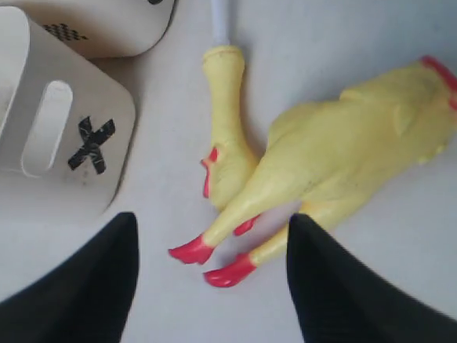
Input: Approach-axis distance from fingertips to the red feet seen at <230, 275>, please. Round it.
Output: I'd say 14 centimeters.
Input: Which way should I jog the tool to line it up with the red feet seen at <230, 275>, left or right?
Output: For the red feet seen at <230, 275>, it's right.
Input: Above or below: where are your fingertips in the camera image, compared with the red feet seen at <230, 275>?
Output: In the camera image, the fingertips are above the red feet seen at <230, 275>.
